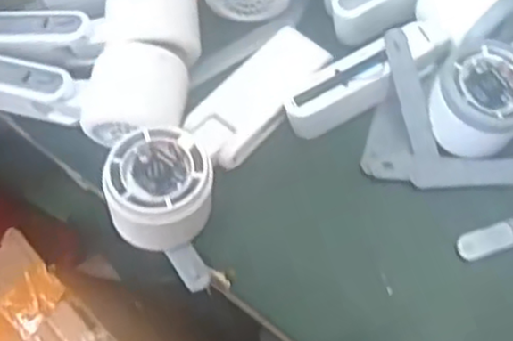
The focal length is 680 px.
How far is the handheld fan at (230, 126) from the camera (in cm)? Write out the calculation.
Opposite edges: (290, 27), (127, 241)
True span: about 16.2 cm
Span in the image = sqrt((290 - 127)^2 + (241 - 27)^2) = 269 px
Distance from the camera = focal length * true span / span in the image = 680 * 16.2 / 269 = 41.0 cm
